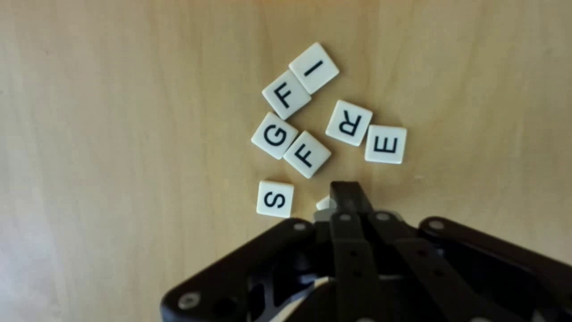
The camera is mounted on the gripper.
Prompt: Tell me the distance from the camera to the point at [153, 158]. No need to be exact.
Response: 183 millimeters

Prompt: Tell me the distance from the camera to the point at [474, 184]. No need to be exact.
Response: 170 millimeters

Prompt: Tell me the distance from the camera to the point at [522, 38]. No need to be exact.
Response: 155 millimeters

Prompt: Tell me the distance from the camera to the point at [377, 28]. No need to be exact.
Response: 159 millimeters

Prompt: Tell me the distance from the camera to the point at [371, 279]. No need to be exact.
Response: 87 millimeters

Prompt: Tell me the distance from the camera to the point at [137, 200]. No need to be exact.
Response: 189 millimeters

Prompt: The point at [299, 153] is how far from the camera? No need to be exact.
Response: 171 millimeters

